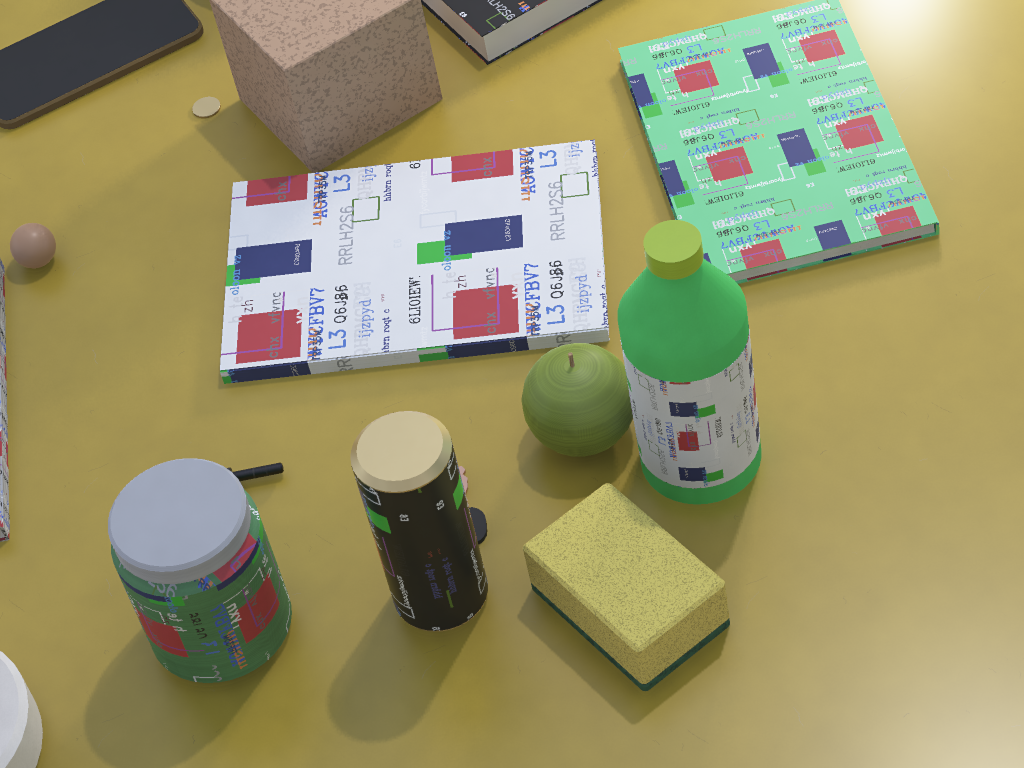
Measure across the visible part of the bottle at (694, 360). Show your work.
Actual size ≈ 6.7 cm
Edge pixels: (626, 371), (751, 352)
Apparent size = √((751 − 626)² + (371 − 352)²) = 126 px
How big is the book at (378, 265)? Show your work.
Actual size ≈ 23.5 cm
Edge pixels: (226, 282), (602, 240)
Apparent size = √((602 − 226)² + (282 − 240)²) = 378 px
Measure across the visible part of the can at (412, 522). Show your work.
Actual size ≈ 5.2 cm
Edge pixels: (373, 534), (468, 507)
Apparent size = √((468 − 373)² + (534 − 507)²) = 99 px
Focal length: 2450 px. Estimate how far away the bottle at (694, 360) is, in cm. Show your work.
Depth = focal length × actual size ÷ apparent size = 2450 × 6.7 ÷ 126 = 130.3 cm
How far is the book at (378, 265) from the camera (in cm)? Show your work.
Depth = focal length × actual size ÷ apparent size = 2450 × 23.5 ÷ 378 = 152.3 cm
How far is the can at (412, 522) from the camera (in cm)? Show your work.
Depth = focal length × actual size ÷ apparent size = 2450 × 5.2 ÷ 99 = 128.7 cm
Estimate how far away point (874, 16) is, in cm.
161.2
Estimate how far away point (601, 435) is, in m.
1.375
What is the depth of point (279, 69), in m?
1.529
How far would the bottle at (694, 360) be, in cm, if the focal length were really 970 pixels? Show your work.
Depth = focal length × actual size ÷ apparent size = 970 × 6.7 ÷ 126 = 51.6 cm
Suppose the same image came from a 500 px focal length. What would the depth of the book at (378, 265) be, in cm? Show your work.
Depth = focal length × actual size ÷ apparent size = 500 × 23.5 ÷ 378 = 31.1 cm
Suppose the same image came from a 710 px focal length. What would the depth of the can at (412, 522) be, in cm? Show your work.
Depth = focal length × actual size ÷ apparent size = 710 × 5.2 ÷ 99 = 37.3 cm
